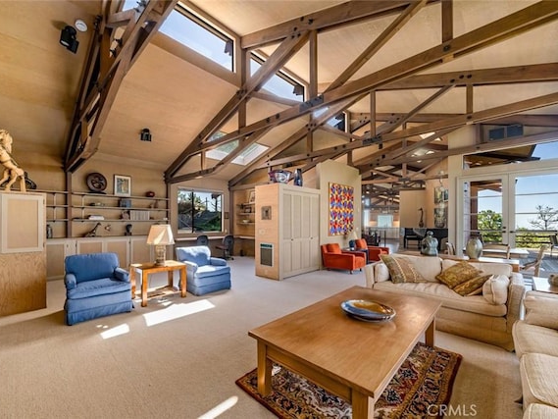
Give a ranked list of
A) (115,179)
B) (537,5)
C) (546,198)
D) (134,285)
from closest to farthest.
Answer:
1. (537,5)
2. (134,285)
3. (546,198)
4. (115,179)

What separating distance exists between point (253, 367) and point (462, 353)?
2.06 m

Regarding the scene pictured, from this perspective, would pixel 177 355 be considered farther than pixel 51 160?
No

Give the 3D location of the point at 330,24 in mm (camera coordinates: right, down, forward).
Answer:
(723, -2569, 3536)

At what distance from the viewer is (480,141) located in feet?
20.6

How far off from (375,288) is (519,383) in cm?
170

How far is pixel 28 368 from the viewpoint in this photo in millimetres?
2345

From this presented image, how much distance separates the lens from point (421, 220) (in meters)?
11.3

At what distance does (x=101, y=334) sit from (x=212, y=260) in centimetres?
222

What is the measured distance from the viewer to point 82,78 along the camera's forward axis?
456 centimetres

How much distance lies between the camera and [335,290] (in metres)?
4.88

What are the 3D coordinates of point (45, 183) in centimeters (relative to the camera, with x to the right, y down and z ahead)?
(-543, -59, 606)

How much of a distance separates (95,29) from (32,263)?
11.8ft

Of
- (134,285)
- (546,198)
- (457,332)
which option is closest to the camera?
(457,332)

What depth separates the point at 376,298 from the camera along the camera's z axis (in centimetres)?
267

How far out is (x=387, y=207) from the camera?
16.7m

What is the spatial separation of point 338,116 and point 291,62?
2662 mm

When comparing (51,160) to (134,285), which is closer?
(134,285)

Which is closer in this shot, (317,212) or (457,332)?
(457,332)

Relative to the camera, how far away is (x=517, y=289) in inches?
105

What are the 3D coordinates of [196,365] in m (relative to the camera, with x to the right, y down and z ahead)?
(-0.76, 1.45, 2.39)

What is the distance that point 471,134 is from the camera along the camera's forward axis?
6.41 m

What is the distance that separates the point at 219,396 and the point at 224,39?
18.7 feet
